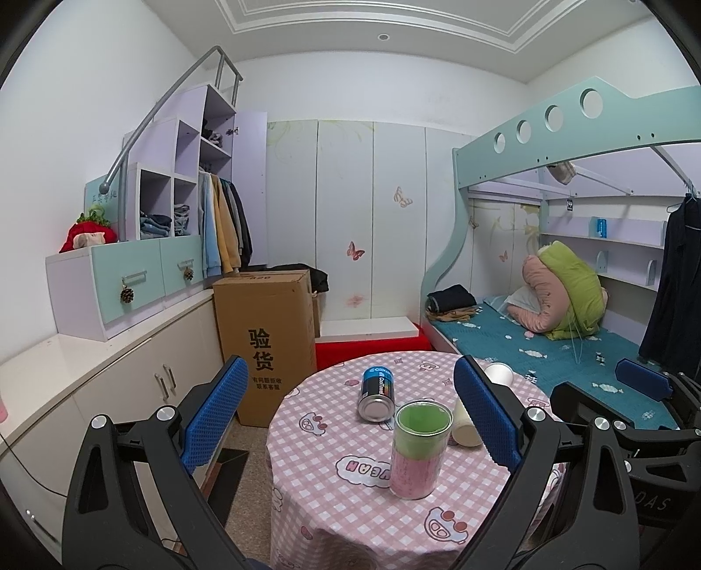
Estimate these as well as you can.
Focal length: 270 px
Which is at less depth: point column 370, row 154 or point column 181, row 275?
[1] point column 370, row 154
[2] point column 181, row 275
[2]
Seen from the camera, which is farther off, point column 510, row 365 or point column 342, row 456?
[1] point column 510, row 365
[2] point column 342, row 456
[1]
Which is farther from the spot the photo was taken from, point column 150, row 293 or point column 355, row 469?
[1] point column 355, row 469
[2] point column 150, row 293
[2]
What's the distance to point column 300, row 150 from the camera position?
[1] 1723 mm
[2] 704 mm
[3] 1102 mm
[1]
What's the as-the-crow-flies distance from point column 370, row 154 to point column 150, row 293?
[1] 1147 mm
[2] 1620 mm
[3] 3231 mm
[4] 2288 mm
[2]
